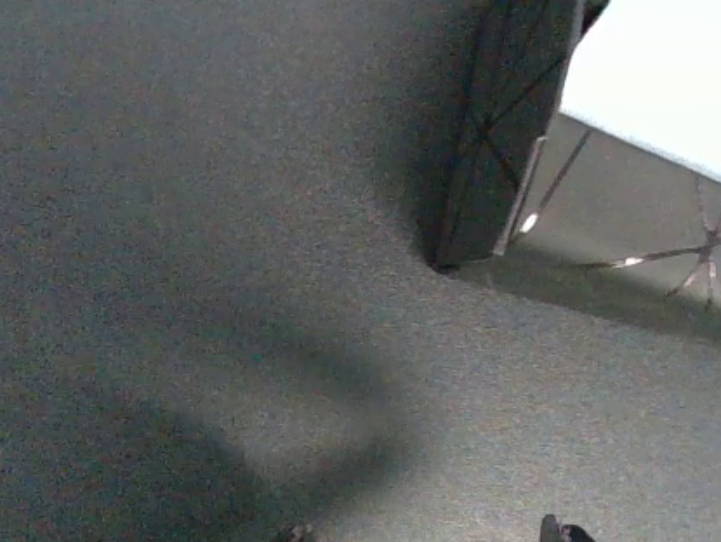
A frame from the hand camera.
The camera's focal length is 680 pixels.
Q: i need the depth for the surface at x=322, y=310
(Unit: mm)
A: 109 mm.
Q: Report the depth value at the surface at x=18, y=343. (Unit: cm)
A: 9.4 cm.
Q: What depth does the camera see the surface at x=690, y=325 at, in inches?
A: 4.7 in.
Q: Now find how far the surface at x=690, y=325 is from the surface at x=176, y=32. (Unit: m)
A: 0.099 m.
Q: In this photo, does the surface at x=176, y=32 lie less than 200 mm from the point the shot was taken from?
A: Yep.
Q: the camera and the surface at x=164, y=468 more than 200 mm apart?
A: Nope.
